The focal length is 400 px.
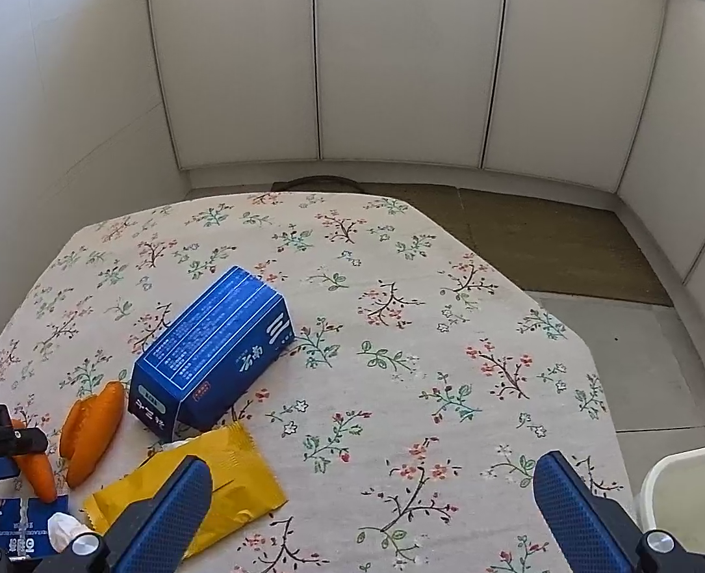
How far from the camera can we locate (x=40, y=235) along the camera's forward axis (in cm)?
53.0

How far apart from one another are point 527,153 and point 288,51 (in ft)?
2.011

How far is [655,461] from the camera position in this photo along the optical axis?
0.448m

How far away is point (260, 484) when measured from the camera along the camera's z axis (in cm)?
21.0

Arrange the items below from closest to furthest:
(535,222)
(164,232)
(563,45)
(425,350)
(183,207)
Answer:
(425,350)
(164,232)
(183,207)
(563,45)
(535,222)

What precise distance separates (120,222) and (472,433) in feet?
1.573

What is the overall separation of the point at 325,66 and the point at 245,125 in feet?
0.819

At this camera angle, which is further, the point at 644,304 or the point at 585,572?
the point at 644,304

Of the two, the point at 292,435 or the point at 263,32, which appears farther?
the point at 263,32

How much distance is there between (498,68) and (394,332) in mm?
762

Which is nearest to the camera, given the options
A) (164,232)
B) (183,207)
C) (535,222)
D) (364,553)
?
(364,553)

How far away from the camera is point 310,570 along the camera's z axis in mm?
179

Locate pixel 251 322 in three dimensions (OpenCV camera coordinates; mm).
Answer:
(-69, 23, 267)

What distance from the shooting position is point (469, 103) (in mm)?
837

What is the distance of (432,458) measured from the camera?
23.1 cm

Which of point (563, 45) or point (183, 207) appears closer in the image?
point (183, 207)

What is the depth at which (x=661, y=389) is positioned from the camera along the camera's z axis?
0.547 metres

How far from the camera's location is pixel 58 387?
274 millimetres

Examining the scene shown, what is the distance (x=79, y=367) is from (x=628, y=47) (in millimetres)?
1144

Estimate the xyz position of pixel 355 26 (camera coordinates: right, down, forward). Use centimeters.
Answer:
(-0.1, -57.0, 74.2)

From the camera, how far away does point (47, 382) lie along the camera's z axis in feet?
0.911

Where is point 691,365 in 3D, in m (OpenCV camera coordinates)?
(0.679, 0.127, 0.581)

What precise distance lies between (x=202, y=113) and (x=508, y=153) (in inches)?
29.98
